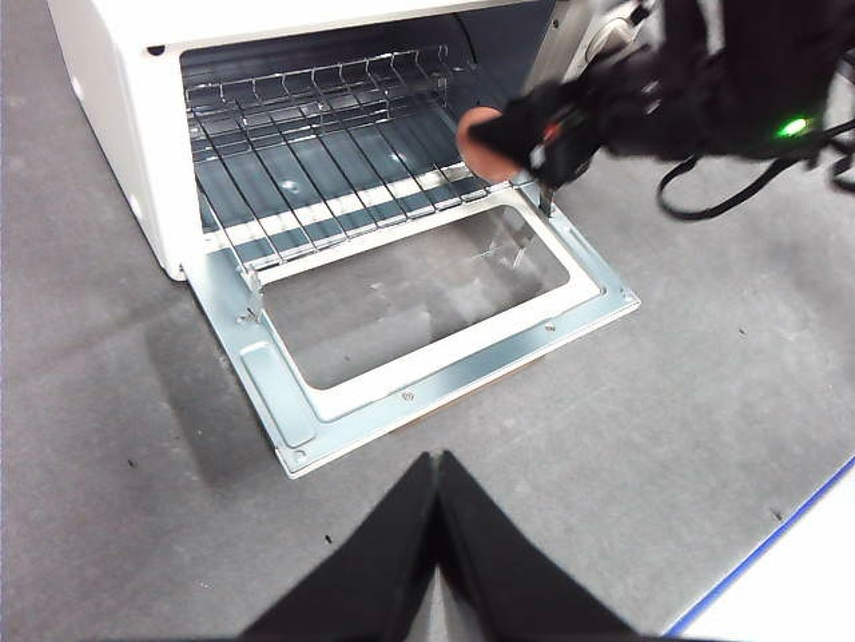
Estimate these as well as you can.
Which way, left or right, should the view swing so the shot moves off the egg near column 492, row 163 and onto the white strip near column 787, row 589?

Right

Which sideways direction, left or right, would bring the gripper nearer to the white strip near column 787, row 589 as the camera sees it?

Right

